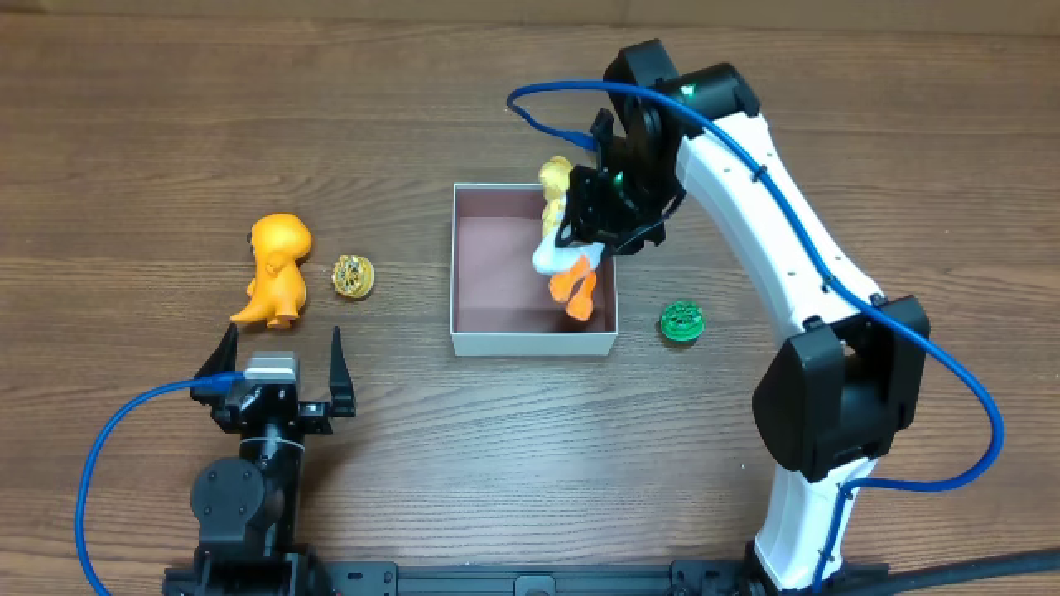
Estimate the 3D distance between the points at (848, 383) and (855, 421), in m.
0.026
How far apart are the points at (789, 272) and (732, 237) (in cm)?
6.7
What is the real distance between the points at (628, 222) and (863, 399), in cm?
28.1
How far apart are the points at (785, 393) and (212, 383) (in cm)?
49.5
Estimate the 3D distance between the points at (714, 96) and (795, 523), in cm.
34.6
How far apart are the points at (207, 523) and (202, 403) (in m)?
0.165
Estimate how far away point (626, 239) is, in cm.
73.7
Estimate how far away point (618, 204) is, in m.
0.705
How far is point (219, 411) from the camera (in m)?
0.679
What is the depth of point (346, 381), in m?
0.706
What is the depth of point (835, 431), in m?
0.511
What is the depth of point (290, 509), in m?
0.669
